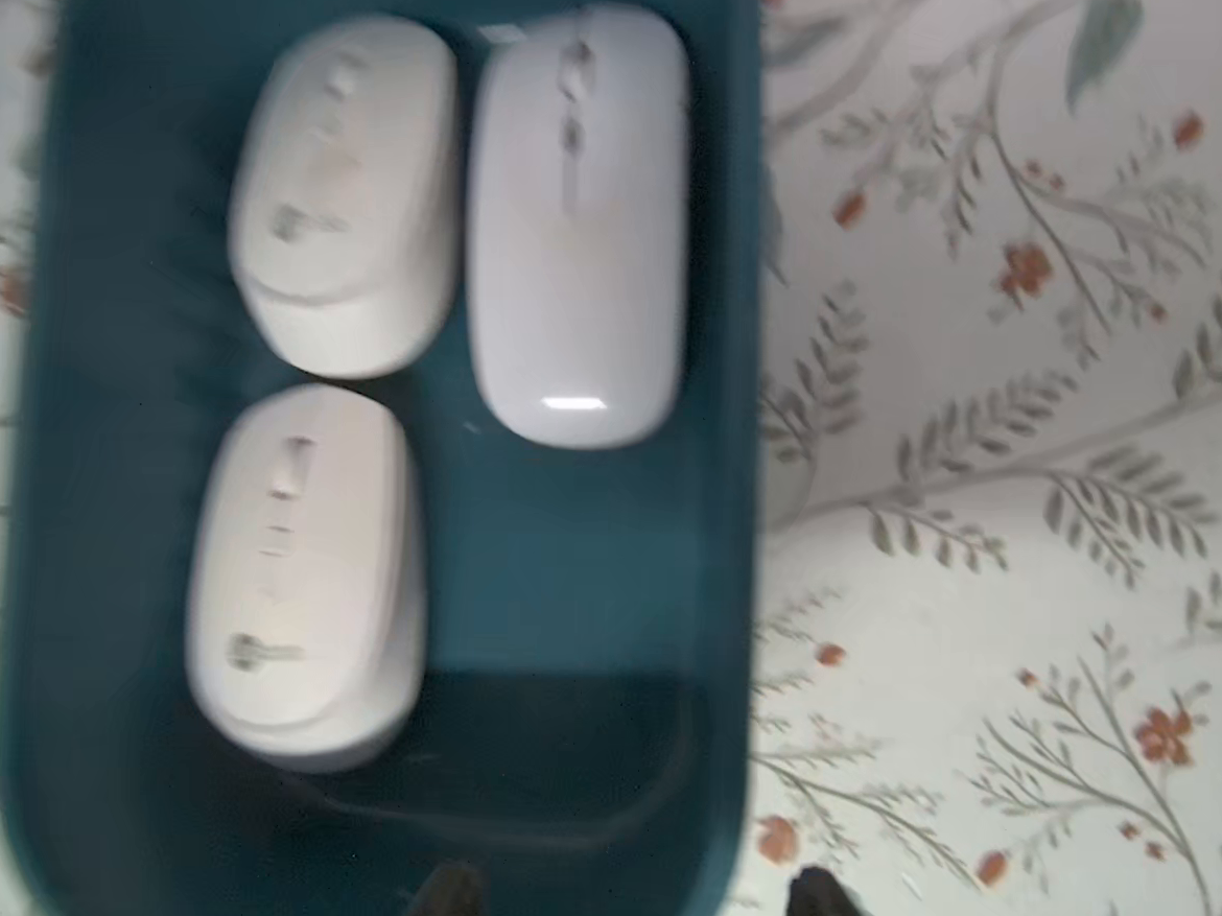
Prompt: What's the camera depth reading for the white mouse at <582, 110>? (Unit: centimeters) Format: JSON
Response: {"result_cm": 17.7}

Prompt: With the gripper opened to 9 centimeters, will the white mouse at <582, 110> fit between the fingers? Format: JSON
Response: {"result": true}

